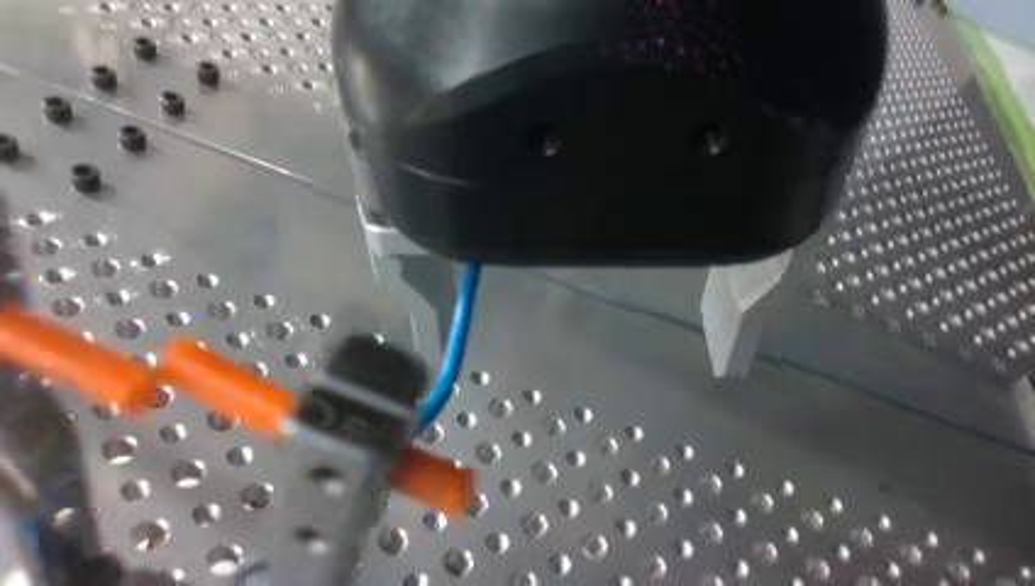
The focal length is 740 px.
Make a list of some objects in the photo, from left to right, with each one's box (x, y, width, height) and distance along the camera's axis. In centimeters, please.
black screw: [0, 134, 20, 27], 26.8 cm
black screw: [41, 95, 30, 30], 28.8 cm
black screw: [71, 164, 29, 29], 26.8 cm
black screw: [90, 66, 27, 24], 31.0 cm
black screw: [120, 125, 26, 26], 29.1 cm
black screw: [132, 37, 27, 24], 33.4 cm
black screw: [159, 90, 27, 27], 31.2 cm
black screw: [198, 61, 22, 27], 33.5 cm

